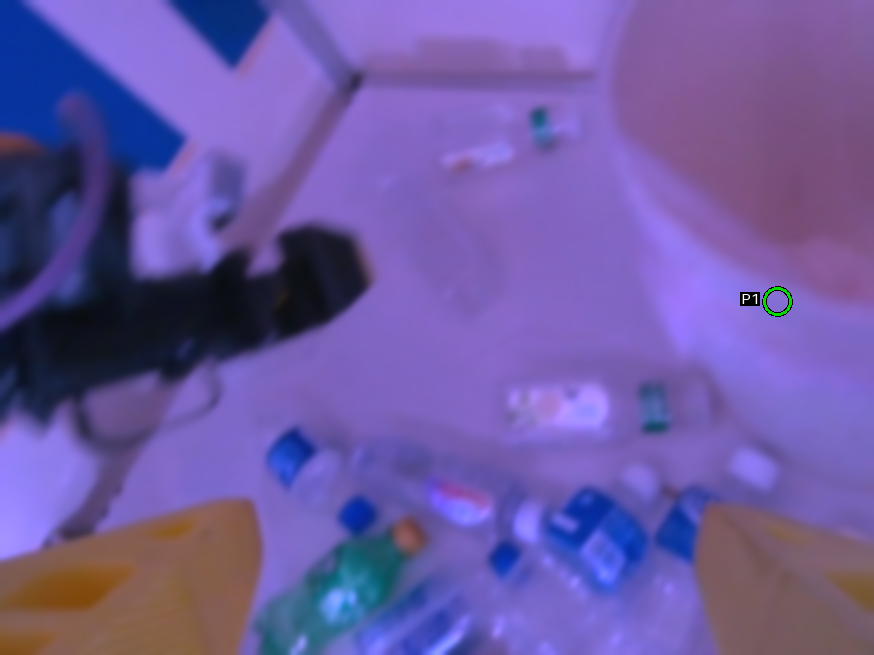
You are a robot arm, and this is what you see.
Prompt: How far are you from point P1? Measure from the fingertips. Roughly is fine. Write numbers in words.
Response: fourteen centimetres

